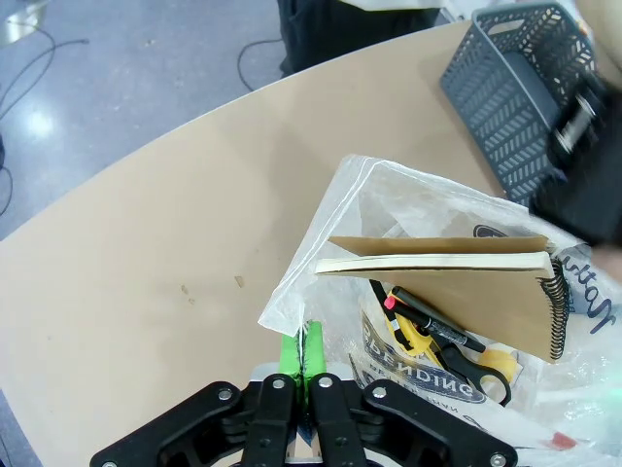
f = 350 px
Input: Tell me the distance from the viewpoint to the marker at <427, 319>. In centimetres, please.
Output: approximately 27.0 cm
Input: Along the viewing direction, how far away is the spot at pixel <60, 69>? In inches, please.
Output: approximately 53.8 in
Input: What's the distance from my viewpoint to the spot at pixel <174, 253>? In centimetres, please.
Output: approximately 35.6 cm
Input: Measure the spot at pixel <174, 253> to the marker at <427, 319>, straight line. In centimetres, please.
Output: approximately 25.7 cm
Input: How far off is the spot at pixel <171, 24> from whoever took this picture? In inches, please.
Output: approximately 56.4 in
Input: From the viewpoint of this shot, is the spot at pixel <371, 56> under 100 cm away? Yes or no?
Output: yes
